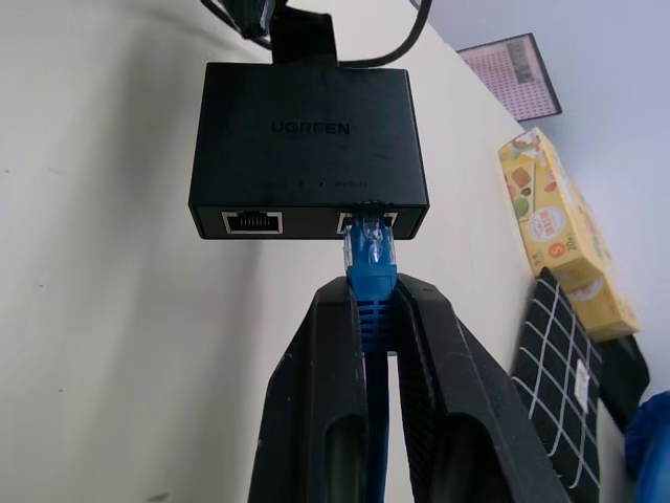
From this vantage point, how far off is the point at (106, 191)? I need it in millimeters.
approximately 173 mm
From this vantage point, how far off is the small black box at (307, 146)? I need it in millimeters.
approximately 111 mm
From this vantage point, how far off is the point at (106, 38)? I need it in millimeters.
approximately 205 mm
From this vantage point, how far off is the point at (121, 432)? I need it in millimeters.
approximately 142 mm
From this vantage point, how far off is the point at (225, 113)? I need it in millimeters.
approximately 114 mm
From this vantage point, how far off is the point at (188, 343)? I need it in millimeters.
approximately 171 mm
